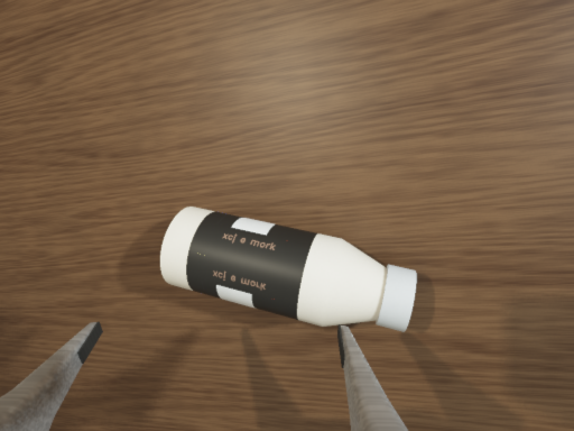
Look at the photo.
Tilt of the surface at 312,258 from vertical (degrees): 49
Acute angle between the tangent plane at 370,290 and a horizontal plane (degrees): 30
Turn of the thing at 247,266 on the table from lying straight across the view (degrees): 9
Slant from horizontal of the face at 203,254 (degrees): 15
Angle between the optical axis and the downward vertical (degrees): 17
